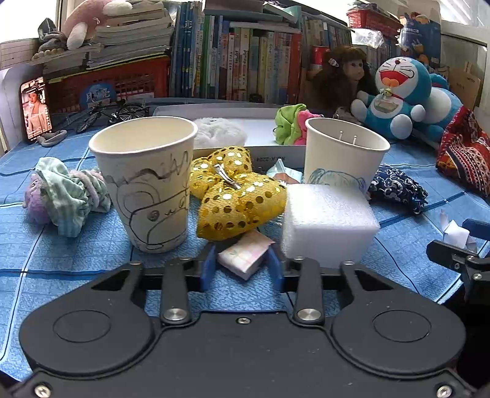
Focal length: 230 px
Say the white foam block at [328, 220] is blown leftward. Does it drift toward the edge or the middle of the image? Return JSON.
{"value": "the middle"}
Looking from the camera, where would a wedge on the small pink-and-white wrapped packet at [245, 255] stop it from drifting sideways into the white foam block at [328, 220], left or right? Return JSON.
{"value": "right"}
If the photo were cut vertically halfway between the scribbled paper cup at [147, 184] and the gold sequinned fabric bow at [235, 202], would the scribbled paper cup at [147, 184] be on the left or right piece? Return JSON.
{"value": "left"}
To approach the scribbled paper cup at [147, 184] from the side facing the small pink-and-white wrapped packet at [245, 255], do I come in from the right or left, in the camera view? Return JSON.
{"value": "right"}
